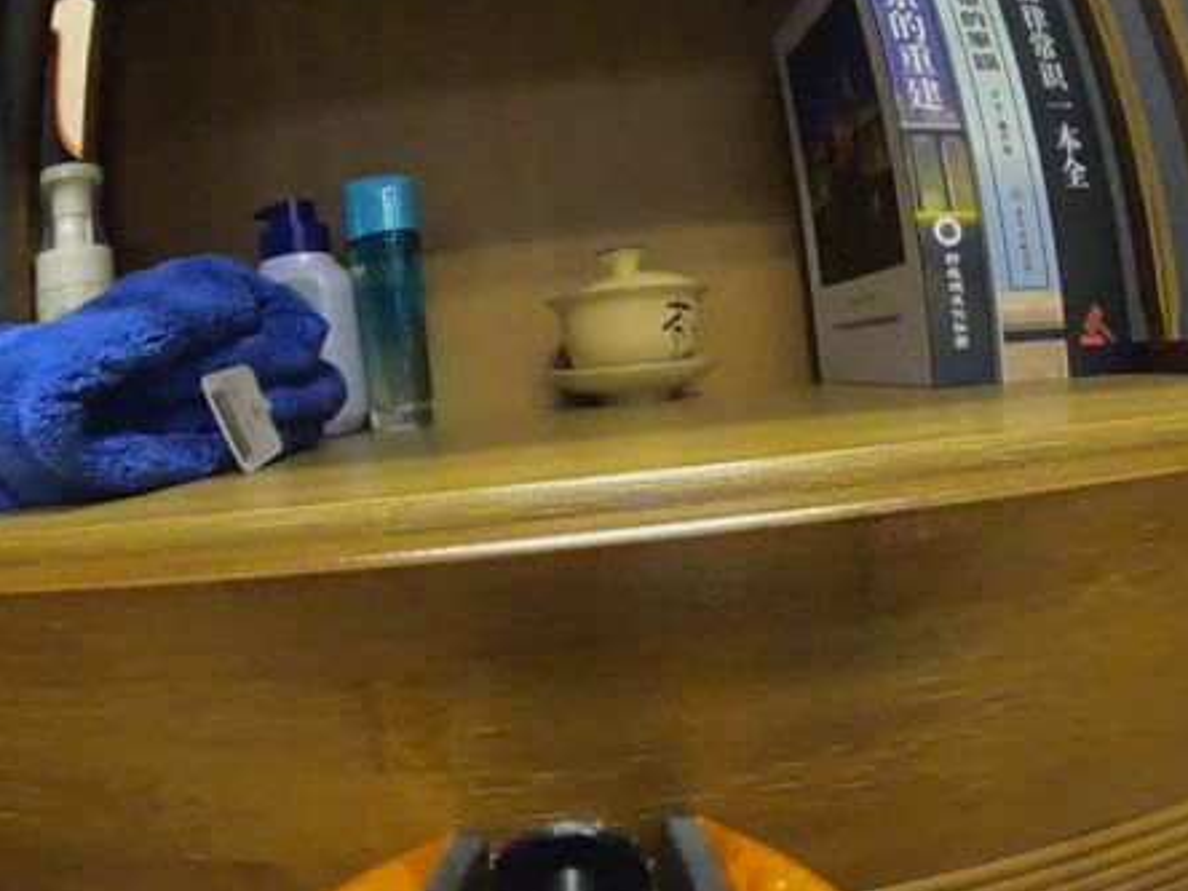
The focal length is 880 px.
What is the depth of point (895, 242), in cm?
35.3
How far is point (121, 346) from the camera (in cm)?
20.8
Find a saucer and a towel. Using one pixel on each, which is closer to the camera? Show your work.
Saucer: at (630, 378), depth ≈ 43.1 cm
Towel: at (36, 413), depth ≈ 18.2 cm
Depths: 18.2 < 43.1
Answer: towel
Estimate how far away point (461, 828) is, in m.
0.162
